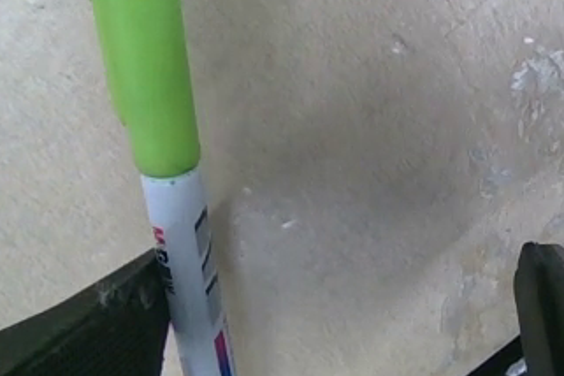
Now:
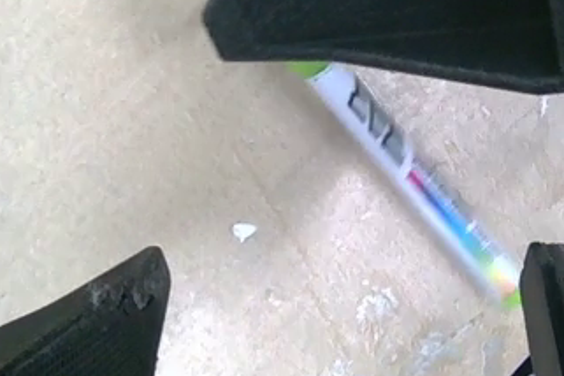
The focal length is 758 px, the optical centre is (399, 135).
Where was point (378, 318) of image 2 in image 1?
[540, 92]
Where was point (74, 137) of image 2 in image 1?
out of view
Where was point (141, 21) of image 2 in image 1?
out of view
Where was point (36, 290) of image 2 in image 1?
[84, 3]
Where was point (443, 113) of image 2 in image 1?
out of view
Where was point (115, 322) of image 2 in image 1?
on the gripper
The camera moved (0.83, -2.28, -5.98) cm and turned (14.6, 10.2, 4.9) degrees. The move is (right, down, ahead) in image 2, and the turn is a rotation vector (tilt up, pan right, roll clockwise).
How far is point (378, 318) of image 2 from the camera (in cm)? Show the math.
Match in image 1: (540, 92)
Lens distortion: small
Corrected for the turn = (540, 92) rotated by (-14.6, -10.2, -4.9) degrees = (408, 280)
Shift in y = 280 - 318 = -38 px
Pixels from centre = 280 - 135 = 145 px
Depth = (focal length * move down - pixels from centre * move ahead) / shift = (758 * (-2.28) - 145 * (-5.98)) / (-38) = (-1728.24 - (-867.1)) / (-38) = -861.14 / (-38) = 22.7 cm
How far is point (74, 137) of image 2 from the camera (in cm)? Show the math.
Match in image 1: out of view, so can't triangulate
Estimated depth ~ 18.6 cm
